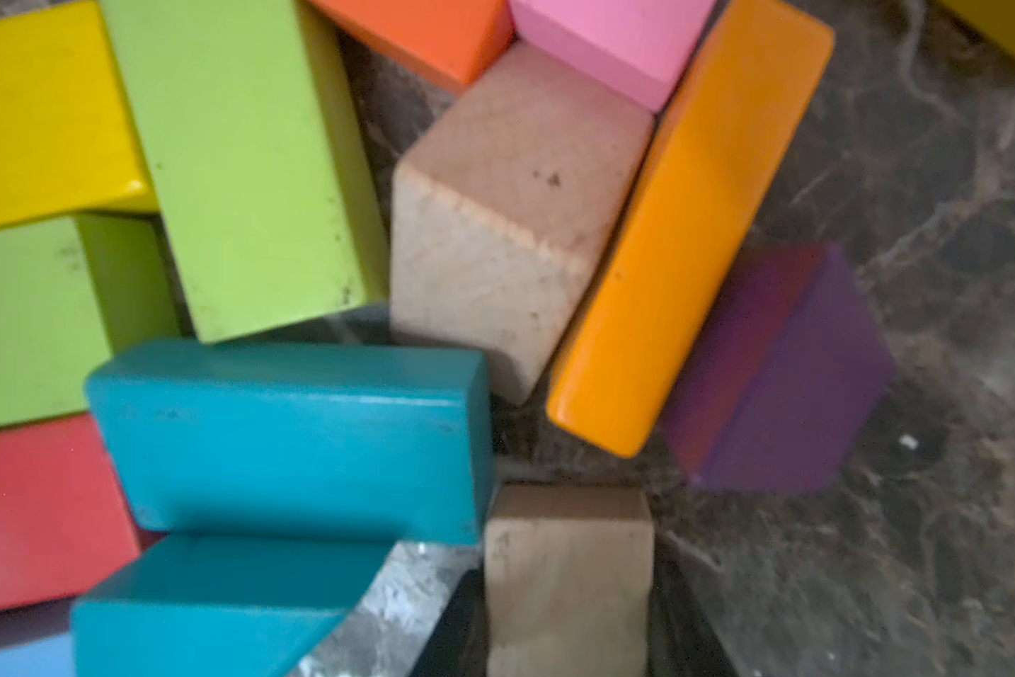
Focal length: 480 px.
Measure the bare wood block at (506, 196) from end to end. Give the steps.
Actual size ≈ 4.9 cm
Edge pixels: (430, 342), (574, 70)
Size in the image = √((574 − 430)² + (342 − 70)²) = 308 px
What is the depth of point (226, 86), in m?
0.07
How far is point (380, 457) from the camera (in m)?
0.07
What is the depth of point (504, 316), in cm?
7.3
